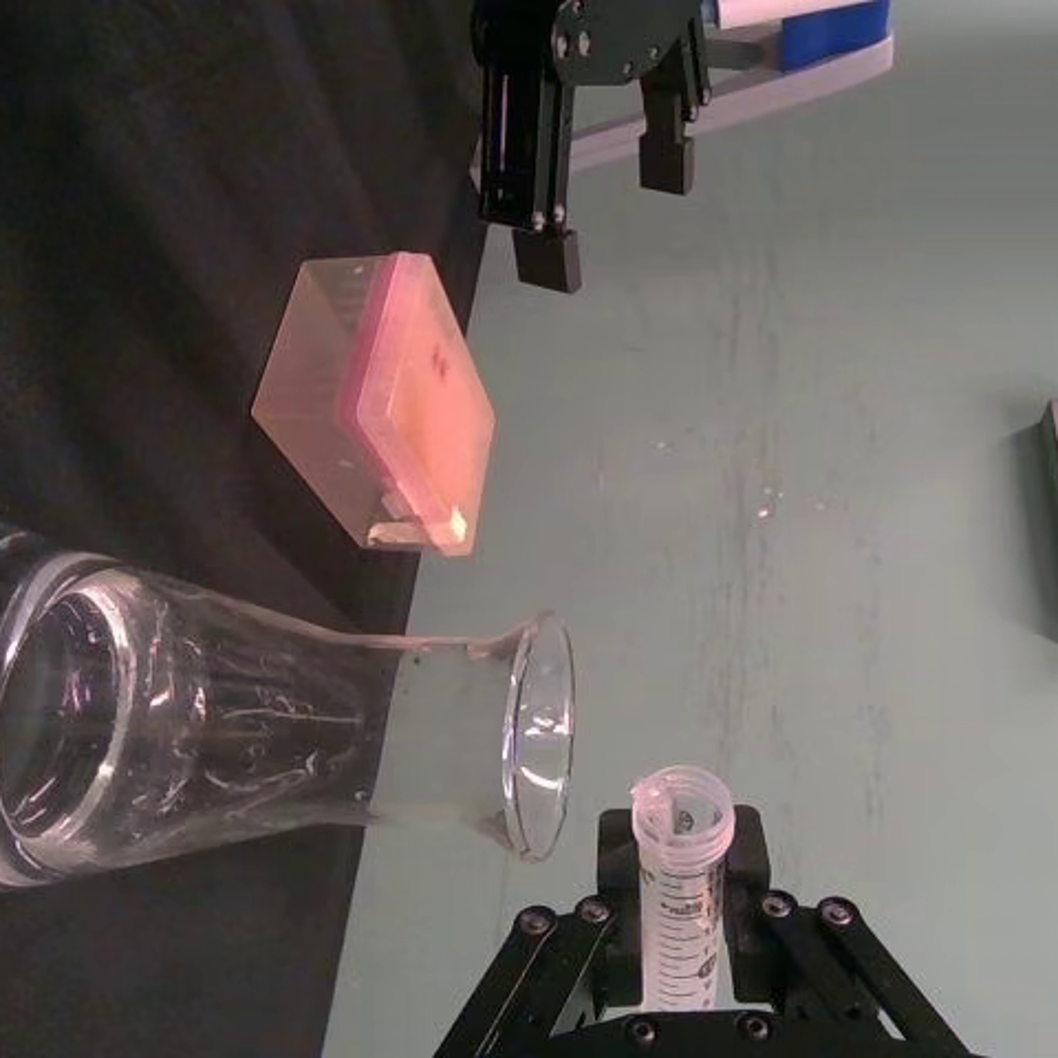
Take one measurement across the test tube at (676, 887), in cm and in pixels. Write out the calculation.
Actual size ≈ 1.4 cm
Edges: (640, 887), (724, 887)
Size in the image = 724 − 640 = 84 px
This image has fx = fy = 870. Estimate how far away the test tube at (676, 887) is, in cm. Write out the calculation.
Distance = focal length × actual size / size in the image = 870 × 1.4 / 84 = 14.5 cm
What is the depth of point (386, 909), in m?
0.724
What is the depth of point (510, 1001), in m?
0.114
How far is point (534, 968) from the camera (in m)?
0.120
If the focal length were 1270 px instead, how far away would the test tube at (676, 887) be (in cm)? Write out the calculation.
Distance = focal length × actual size / size in the image = 1270 × 1.4 / 84 = 21.2 cm
